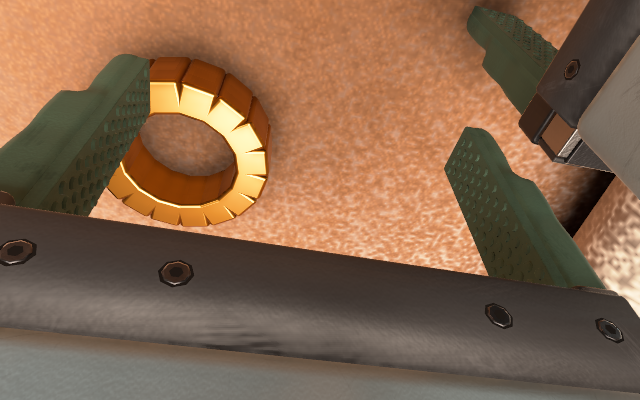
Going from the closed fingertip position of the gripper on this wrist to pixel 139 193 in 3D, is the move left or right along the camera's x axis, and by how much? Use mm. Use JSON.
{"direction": "left", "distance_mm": 85}

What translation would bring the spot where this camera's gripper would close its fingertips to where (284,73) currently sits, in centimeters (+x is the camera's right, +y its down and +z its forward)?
(-1.3, -2.9, 4.3)

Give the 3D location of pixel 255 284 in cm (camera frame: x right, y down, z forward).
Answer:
(-0.9, 1.2, 6.1)

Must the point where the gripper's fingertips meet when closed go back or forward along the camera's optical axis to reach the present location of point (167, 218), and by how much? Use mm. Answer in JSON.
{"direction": "forward", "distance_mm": 65}

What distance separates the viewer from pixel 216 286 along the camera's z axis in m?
0.059

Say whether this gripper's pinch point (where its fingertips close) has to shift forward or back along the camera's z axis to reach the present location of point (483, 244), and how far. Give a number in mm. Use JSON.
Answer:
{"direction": "back", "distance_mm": 21}

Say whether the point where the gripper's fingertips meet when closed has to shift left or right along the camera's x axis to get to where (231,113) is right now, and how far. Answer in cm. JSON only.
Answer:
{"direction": "left", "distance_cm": 3.4}

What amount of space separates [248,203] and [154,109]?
6.2 cm

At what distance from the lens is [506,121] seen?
0.212 meters

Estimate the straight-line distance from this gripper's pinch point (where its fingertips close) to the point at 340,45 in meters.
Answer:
0.054

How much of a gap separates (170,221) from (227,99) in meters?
0.078

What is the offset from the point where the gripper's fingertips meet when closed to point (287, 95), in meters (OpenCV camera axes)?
(-0.012, -0.021, 0.050)

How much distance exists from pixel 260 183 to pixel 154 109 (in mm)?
57

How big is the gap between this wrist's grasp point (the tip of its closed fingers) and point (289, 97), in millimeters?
56

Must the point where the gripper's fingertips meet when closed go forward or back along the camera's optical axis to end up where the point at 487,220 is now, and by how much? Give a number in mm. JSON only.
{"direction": "back", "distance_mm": 21}

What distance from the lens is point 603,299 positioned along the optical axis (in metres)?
0.076

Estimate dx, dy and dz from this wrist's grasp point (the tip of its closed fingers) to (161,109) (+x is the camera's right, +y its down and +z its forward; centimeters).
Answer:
(-6.3, -0.9, 2.5)

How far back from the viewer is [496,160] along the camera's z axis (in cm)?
13.7

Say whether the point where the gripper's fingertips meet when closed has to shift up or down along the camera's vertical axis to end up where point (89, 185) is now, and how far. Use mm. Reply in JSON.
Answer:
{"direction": "down", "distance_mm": 26}

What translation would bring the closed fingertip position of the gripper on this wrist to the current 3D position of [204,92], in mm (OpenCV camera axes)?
(-44, -15, 21)
